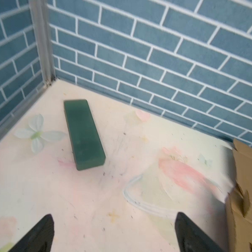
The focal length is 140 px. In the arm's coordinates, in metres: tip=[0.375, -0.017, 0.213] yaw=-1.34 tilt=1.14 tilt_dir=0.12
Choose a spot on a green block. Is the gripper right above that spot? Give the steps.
Green block: at (84, 135)
Spot straight below the gripper: (83, 242)
Error right in the picture ≈ -0.025 m
Error up in the picture ≈ 0.202 m
Picture right, in the arm's axes = (cos(yaw), sin(yaw)) = (cos(-1.34), sin(-1.34)) = (0.229, -0.973)
Picture up, in the arm's axes = (-sin(yaw), cos(yaw)) = (0.973, 0.229)
Move = error right · picture right + error up · picture up = -0.025 · (0.229, -0.973) + 0.202 · (0.973, 0.229) = (0.191, 0.071) m
New position = tip + move = (0.375, -0.017) + (0.191, 0.071) = (0.566, 0.054) m
Distance to move = √(0.191² + 0.071²) = 0.204 m
Lined up (within 0.02 m)? 0.204 ≥ 0.02, so no
